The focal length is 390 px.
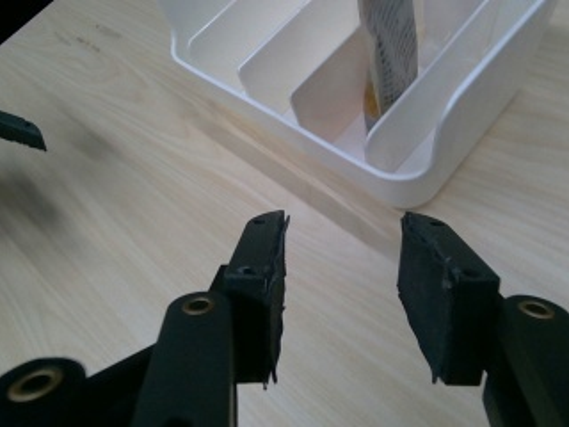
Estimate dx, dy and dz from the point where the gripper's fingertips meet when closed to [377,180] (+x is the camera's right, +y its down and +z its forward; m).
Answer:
(0.034, -0.024, 0.087)

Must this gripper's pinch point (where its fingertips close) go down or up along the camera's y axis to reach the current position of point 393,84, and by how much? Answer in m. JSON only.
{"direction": "up", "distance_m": 0.076}

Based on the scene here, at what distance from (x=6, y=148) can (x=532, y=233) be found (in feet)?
1.492

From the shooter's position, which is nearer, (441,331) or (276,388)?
(441,331)

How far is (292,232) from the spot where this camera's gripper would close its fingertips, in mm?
141

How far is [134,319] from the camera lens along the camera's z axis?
0.259 metres

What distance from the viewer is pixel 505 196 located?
0.220 metres

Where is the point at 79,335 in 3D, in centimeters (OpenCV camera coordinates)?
(-13.8, 8.2, 26.7)

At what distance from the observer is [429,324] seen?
8.0 centimetres

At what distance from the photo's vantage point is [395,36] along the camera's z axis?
191 millimetres

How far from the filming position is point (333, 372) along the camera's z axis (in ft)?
0.676

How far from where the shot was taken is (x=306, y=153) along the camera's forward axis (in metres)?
0.264

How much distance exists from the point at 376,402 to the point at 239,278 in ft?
0.517

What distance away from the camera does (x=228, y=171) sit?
292mm

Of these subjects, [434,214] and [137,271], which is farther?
[137,271]

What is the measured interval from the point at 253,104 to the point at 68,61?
30.3cm

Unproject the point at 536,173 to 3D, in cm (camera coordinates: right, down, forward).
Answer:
(14.9, -2.4, 22.0)

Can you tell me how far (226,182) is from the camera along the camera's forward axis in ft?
0.943

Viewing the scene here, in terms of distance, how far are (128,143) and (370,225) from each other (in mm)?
223

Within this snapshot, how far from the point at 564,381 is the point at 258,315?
4.8 cm

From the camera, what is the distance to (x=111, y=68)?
39.9cm

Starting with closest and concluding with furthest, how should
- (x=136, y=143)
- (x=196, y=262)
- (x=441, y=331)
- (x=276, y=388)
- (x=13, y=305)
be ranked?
(x=441, y=331) → (x=276, y=388) → (x=196, y=262) → (x=13, y=305) → (x=136, y=143)

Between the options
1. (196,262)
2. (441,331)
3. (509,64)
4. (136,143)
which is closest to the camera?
(441,331)

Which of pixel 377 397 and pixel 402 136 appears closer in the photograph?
pixel 377 397

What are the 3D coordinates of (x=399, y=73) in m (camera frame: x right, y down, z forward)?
(0.061, -0.075, 0.203)

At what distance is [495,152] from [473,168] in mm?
17

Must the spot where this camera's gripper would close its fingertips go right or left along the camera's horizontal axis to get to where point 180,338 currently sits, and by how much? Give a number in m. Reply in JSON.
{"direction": "left", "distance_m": 0.031}
